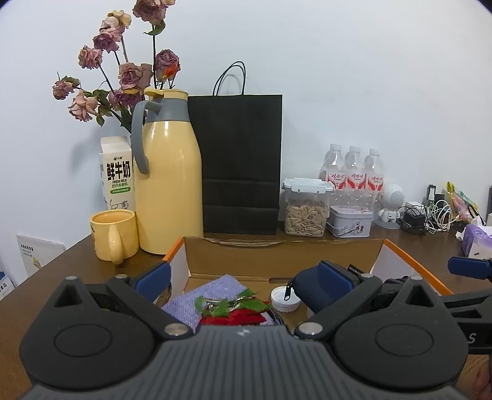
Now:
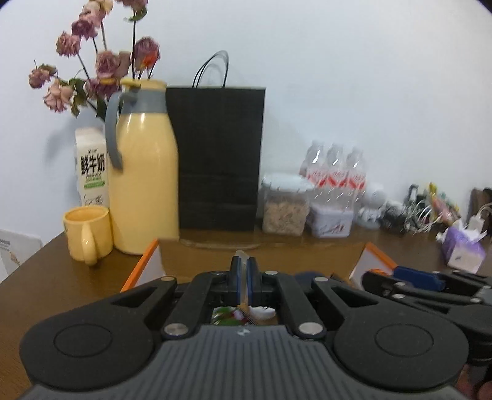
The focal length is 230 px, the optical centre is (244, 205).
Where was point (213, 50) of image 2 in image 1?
[230, 62]
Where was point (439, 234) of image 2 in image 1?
[458, 232]
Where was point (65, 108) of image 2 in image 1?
[90, 118]
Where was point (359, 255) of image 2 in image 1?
[378, 252]
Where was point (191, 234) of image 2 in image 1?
[215, 236]
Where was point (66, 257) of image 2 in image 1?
[93, 257]
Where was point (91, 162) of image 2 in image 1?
[117, 168]
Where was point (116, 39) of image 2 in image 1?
[136, 52]
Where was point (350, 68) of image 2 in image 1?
[362, 72]
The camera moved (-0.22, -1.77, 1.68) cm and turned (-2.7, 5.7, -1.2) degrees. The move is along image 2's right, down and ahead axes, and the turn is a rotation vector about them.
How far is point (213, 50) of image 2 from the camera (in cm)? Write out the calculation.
Match in image 1: (230, 62)
Lens distortion: too large to triangulate
Estimated depth ≈ 51.1 cm
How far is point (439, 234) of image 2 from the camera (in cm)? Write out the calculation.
Match in image 1: (458, 232)
Lens distortion: too large to triangulate
Estimated depth ≈ 53.4 cm
